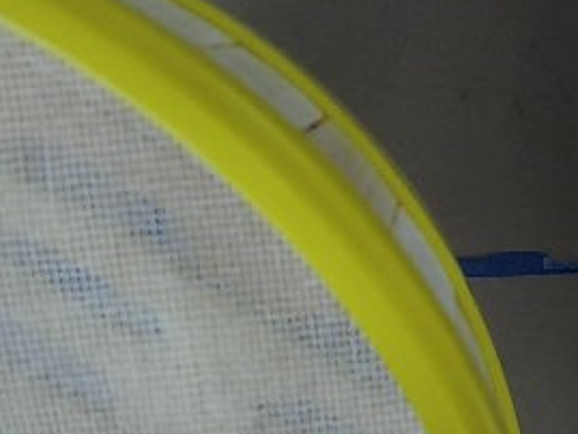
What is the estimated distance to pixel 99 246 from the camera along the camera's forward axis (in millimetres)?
155

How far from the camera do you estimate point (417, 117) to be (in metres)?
0.382

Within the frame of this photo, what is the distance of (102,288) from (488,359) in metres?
0.061

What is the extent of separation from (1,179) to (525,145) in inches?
10.18

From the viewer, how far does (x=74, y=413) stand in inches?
6.38

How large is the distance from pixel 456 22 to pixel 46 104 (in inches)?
9.92

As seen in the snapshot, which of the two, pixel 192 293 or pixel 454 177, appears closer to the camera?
pixel 192 293

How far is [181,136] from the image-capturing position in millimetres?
120

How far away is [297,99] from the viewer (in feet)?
0.440

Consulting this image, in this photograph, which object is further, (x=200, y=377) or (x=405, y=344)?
(x=200, y=377)

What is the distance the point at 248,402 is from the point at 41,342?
33 millimetres

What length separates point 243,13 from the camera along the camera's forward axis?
38.9cm

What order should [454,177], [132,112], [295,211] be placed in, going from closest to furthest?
[295,211]
[132,112]
[454,177]

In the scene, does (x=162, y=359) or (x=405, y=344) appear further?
(x=162, y=359)

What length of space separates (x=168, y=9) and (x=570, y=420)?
0.306 metres

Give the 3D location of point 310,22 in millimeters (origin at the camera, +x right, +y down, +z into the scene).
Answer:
(9, -74, 385)

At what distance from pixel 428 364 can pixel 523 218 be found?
0.895 feet

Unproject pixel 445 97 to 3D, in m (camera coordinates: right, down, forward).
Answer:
(0.060, -0.046, 0.380)

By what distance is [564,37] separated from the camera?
0.369 meters

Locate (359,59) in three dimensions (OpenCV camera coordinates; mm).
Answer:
(27, -60, 383)

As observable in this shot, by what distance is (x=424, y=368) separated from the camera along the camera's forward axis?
0.390 feet

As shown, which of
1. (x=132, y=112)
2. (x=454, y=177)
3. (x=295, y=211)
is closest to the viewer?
(x=295, y=211)

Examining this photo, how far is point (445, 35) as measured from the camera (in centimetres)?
37.7
